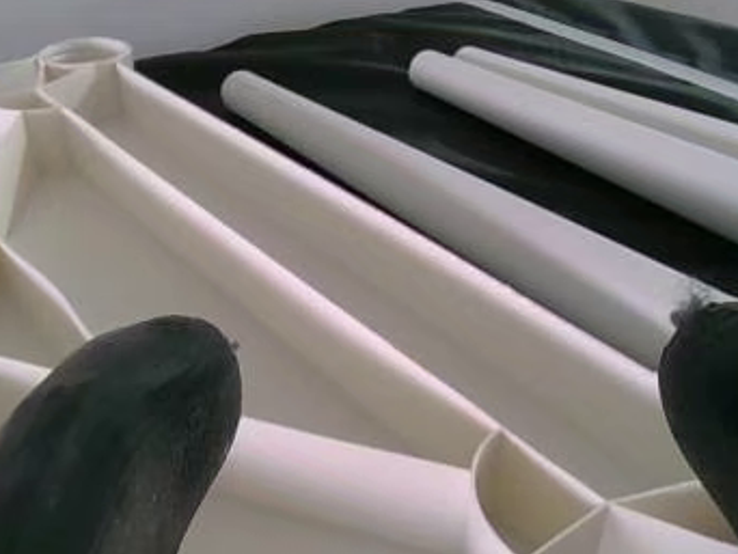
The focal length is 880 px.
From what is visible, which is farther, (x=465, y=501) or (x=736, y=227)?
(x=736, y=227)

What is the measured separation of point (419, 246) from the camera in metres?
0.293

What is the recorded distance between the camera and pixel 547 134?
434 mm

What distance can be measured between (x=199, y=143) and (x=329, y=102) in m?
0.125

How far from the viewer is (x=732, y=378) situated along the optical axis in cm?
8.6

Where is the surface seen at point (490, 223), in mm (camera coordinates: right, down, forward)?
(46, -20, 329)

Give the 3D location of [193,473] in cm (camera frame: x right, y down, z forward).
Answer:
(-1.8, 2.0, 8.7)

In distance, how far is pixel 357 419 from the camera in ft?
0.795

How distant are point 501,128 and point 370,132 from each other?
0.094 meters

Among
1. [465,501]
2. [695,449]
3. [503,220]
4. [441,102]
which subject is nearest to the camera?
[695,449]

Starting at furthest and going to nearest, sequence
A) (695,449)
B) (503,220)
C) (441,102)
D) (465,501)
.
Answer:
(441,102) > (503,220) > (465,501) > (695,449)

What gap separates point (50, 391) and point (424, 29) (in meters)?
0.589

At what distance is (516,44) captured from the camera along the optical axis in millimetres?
596

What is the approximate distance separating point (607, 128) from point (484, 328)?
0.618ft

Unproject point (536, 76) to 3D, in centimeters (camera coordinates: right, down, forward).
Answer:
(9.2, -11.1, 48.1)

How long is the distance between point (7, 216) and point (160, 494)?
297 millimetres

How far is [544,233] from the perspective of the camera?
0.316 metres

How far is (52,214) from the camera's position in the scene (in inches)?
14.02

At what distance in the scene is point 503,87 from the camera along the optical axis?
1.536ft

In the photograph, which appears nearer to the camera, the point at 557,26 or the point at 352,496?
the point at 352,496

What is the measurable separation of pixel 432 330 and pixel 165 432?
0.211 metres

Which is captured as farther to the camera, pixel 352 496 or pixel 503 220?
pixel 503 220

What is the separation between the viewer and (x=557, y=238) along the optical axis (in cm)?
31.3
